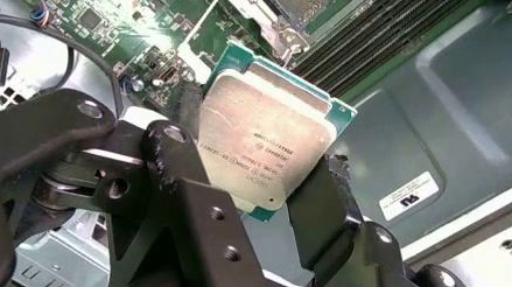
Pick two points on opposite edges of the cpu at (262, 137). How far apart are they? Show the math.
Actual span ≈ 4.2 cm
Edge pixels: (201, 102), (313, 167)
Span in pixels = √((313 - 201)² + (167 - 102)²) = 129 px
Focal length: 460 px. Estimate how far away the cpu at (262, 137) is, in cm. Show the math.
Depth = focal length · actual span / span in pixels = 460 · 4.2 / 129 = 15.0 cm
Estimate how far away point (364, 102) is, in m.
0.318
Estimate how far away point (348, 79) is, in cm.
31.5
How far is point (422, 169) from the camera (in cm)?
24.0
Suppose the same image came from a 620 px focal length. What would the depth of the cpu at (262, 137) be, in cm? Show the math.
Depth = focal length · actual span / span in pixels = 620 · 4.2 / 129 = 20.2 cm
